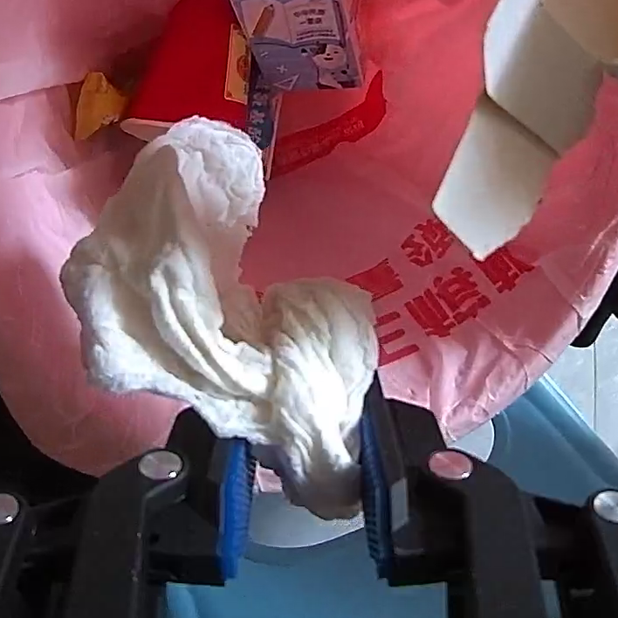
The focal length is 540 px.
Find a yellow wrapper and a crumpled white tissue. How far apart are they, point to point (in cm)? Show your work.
Yellow wrapper: pixel (95, 102), depth ≈ 27.6 cm
Crumpled white tissue: pixel (185, 284), depth ≈ 9.1 cm
Offset across the image ≈ 12.7 cm
Depth offset = 27.6 - 9.1 = 18.5 cm
Distance = sqrt(offset across the image^2 + depth offset^2) = sqrt(12.7^2 + 18.5^2) = 22.4 cm
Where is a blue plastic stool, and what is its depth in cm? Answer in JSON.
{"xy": [333, 608], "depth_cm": 24.4}
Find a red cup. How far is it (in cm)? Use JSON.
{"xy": [185, 66], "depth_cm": 29.4}
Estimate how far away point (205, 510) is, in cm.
7.2
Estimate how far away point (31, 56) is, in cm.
17.7
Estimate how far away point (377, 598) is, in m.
0.246
